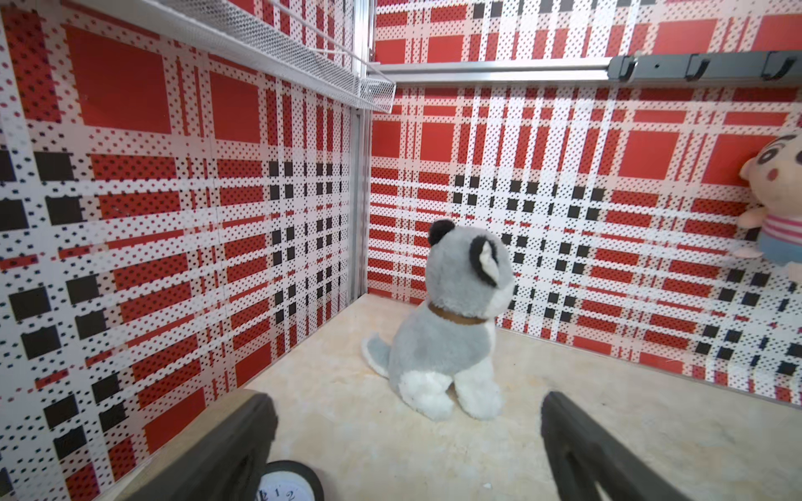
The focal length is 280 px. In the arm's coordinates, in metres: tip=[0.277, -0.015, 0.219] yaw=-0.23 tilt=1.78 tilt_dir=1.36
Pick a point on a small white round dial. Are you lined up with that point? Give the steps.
Small white round dial: at (286, 481)
Where the gripper would land if lowered straight down: below the picture
Offset right in the picture: about -0.085 m
Offset up in the picture: about 0.105 m
Picture right, in the arm's axes = (cos(yaw), sin(yaw)) = (cos(-0.23), sin(-0.23)) = (0.974, -0.228)
Picture up, in the arm's axes = (-sin(yaw), cos(yaw)) = (0.228, 0.974)
Move = offset right * picture right + offset up * picture up = -0.085 * (0.974, -0.228) + 0.105 * (0.228, 0.974) = (-0.059, 0.122) m
Goal = tip + move = (0.277, -0.015) + (-0.059, 0.122) = (0.218, 0.107) m
Length of the move = sqrt((-0.059)^2 + 0.122^2) = 0.136 m
Lined up (within 0.02 m)? 0.136 >= 0.02, so no
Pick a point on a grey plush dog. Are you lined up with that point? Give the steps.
Grey plush dog: at (455, 338)
Where the gripper would land if lowered straight down: below the picture
Offset right in the picture: about 0.070 m
Offset up in the picture: about 0.222 m
Picture right, in the arm's axes = (cos(yaw), sin(yaw)) = (cos(-0.23), sin(-0.23)) = (0.974, -0.228)
Picture up, in the arm's axes = (-sin(yaw), cos(yaw)) = (0.228, 0.974)
Move = offset right * picture right + offset up * picture up = 0.070 * (0.974, -0.228) + 0.222 * (0.228, 0.974) = (0.119, 0.200) m
Goal = tip + move = (0.277, -0.015) + (0.119, 0.200) = (0.396, 0.185) m
Length of the move = sqrt(0.119^2 + 0.200^2) = 0.233 m
Lined up (within 0.02 m)? 0.233 >= 0.02, so no
